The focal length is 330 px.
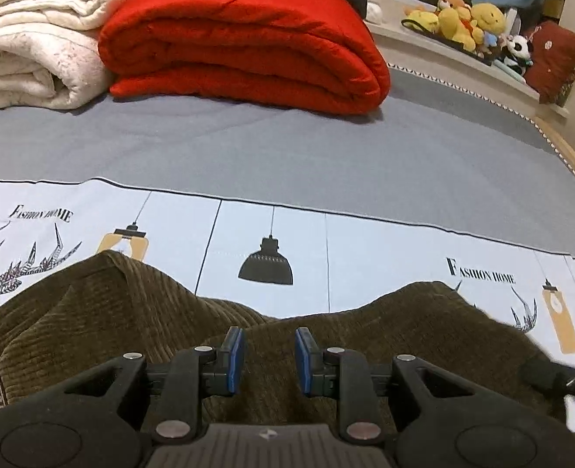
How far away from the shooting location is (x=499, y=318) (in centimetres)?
34.5

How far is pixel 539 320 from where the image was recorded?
34.9 centimetres

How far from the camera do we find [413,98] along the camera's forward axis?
83.5 centimetres

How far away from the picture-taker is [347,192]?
18.40 inches

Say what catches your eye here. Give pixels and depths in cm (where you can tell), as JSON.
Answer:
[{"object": "folded red blanket", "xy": [245, 43], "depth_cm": 52.7}, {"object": "rolled white blanket", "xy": [27, 43]}, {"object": "printed bed sheet", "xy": [389, 244], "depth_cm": 40.5}]

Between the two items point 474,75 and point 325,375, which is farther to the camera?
point 474,75

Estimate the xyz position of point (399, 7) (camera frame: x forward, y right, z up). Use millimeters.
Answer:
(1236, 551, 1114)

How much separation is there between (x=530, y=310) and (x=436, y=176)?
289 millimetres

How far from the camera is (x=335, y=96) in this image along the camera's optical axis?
61.2cm

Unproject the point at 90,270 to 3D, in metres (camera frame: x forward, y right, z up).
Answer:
(0.287, -0.200, -0.035)

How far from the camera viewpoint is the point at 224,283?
329 millimetres

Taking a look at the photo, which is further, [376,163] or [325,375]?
[376,163]

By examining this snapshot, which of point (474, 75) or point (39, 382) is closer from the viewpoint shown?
point (39, 382)

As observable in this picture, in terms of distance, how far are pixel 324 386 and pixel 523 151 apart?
3.328 feet

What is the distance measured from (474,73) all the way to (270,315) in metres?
1.212

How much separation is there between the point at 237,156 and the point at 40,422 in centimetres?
47.5

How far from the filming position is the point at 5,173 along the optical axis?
40.5 centimetres

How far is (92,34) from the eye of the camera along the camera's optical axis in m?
0.527
